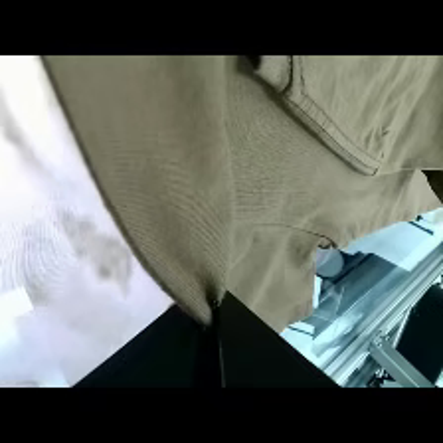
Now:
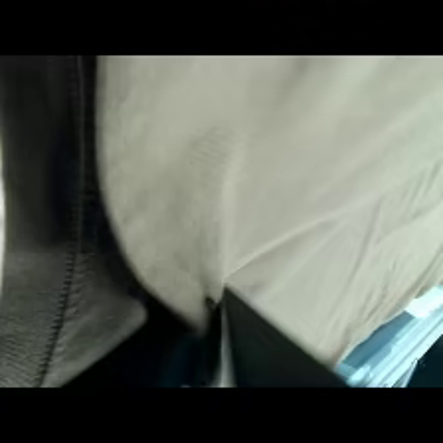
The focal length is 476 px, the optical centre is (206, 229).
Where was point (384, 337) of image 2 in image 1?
[378, 273]
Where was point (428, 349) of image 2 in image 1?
[420, 297]
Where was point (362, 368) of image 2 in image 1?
[356, 308]
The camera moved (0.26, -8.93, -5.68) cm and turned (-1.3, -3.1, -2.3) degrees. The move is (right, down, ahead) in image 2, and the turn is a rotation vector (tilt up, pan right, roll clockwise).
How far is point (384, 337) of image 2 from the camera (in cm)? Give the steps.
Match in image 1: (378, 273)
Lens distortion: small
With the camera's turn undone = (378, 273) rotated by (1.3, 3.1, 2.3) degrees = (406, 270)
Parallax in y = 270 - 337 = -67 px
Pixels from centre = 270 - 229 = 41 px
Depth = (focal length * move down - pixels from centre * move ahead) / parallax = (476 * (-8.93) - 41 * (-5.68)) / (-67) = (-4250.68 - (-232.88)) / (-67) = -4017.8 / (-67) = 60.0 cm
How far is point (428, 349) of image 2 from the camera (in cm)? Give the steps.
Match in image 1: (420, 297)
Lens distortion: small
With the camera's turn undone = (420, 297) rotated by (1.3, 3.1, 2.3) degrees = (448, 297)
Parallax in y = 297 - 349 = -52 px
Pixels from centre = 297 - 229 = 68 px
Depth = (focal length * move down - pixels from centre * move ahead) / parallax = (476 * (-8.93) - 68 * (-5.68)) / (-52) = (-4250.68 - (-386.24)) / (-52) = -3864.44 / (-52) = 74.3 cm
